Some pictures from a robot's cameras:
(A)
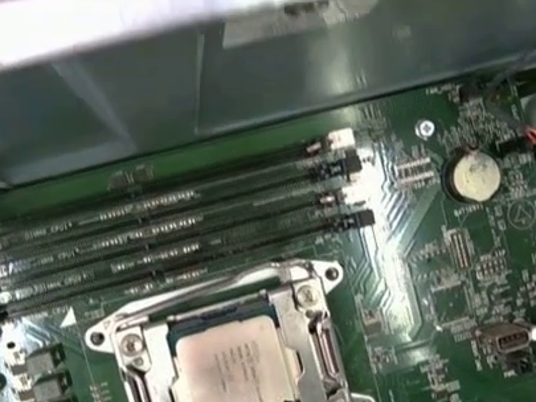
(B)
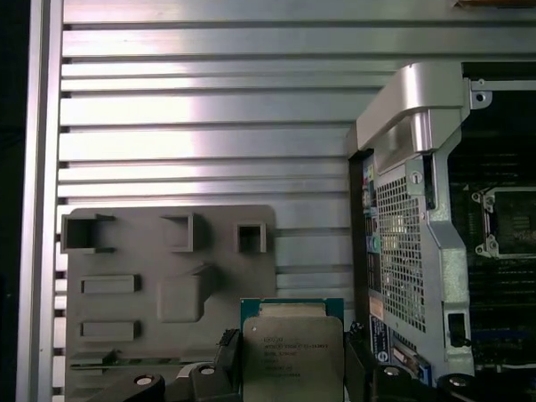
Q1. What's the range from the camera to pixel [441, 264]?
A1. About 21.2 centimeters.

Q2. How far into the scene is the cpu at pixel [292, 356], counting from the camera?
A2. About 14.7 centimeters.

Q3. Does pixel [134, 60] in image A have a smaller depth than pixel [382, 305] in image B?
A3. Yes.

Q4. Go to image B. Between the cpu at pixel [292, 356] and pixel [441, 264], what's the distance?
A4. About 11.9 centimeters.

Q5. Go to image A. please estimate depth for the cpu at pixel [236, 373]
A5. About 19.7 centimeters.

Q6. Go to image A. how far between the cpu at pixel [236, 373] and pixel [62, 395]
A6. About 6.8 centimeters.

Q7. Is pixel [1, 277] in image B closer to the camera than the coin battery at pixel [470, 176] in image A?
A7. No.

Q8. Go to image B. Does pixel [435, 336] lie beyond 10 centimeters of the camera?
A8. Yes.

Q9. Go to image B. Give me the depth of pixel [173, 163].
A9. About 39.0 centimeters.

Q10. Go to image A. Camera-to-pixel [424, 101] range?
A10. About 22.2 centimeters.

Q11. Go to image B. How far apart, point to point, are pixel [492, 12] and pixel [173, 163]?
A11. About 41.1 centimeters.

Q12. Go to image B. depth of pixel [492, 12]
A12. About 41.3 centimeters.

